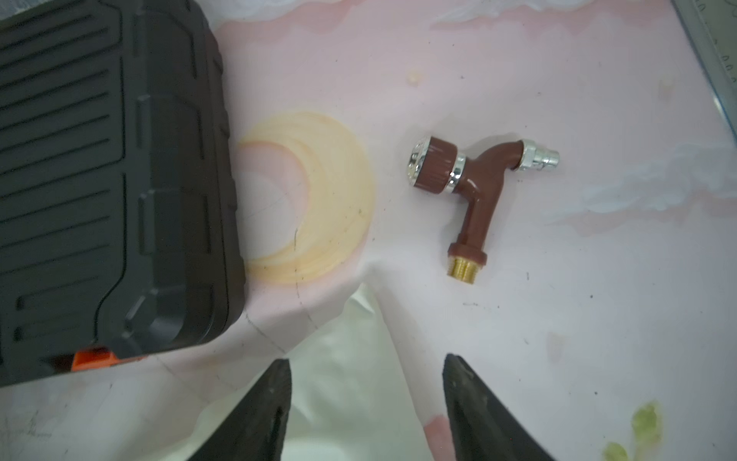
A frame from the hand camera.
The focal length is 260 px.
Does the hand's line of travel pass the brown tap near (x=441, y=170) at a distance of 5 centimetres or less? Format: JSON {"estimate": false}
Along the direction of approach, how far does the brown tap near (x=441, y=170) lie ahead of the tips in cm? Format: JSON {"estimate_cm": 12.0}
